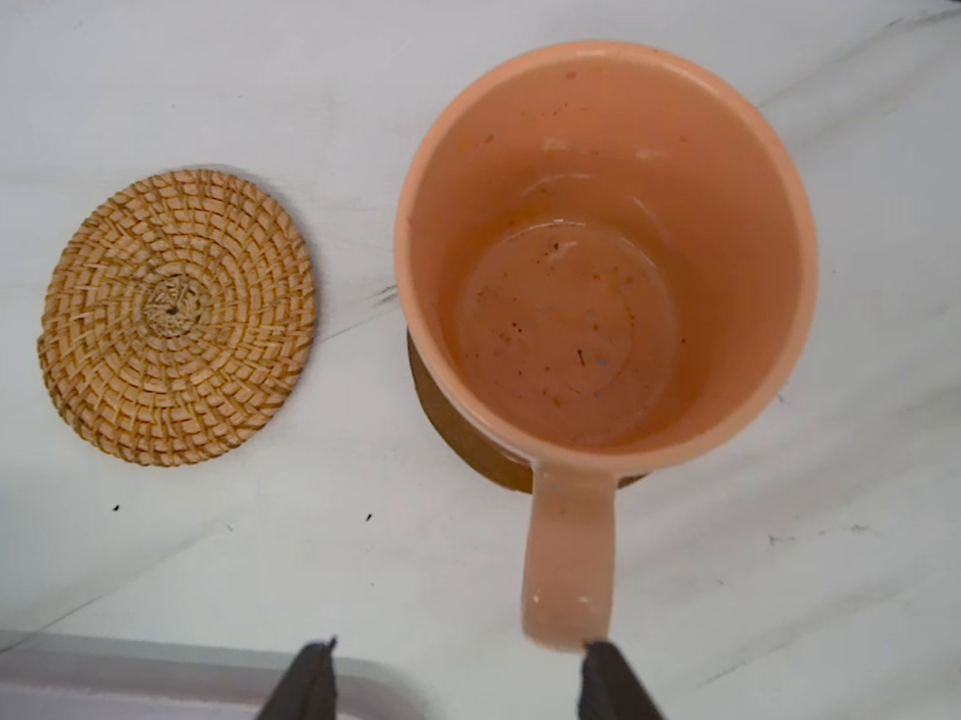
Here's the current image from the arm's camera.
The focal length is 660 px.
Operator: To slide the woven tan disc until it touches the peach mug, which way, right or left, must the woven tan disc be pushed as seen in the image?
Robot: right
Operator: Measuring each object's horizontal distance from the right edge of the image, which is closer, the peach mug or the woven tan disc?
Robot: the peach mug
